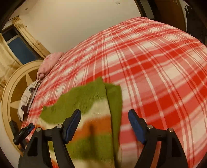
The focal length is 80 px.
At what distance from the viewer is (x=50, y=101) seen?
0.391 metres

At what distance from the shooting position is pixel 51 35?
45.53 inches

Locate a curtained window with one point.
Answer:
(16, 47)

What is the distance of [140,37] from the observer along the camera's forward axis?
0.314 m

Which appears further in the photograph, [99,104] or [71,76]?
[71,76]

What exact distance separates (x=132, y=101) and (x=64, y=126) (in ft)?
0.487

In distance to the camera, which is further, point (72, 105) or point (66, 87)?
point (66, 87)

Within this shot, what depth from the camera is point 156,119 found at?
123 millimetres

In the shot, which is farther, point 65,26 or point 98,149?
point 65,26

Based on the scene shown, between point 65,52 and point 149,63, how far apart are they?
1.853 meters

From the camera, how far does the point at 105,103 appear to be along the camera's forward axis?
0.595 ft

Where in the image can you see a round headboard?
(14, 80)

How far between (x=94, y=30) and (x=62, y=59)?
3.528ft

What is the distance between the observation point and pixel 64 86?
0.400 metres

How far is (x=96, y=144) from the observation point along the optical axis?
0.430 feet

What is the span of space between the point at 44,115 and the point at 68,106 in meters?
0.201

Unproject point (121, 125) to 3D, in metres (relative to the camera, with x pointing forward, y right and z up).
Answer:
(0.151, 0.038, -0.076)

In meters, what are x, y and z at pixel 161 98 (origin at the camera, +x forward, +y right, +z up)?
(0.139, 0.125, -0.019)

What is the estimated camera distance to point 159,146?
0.086 meters
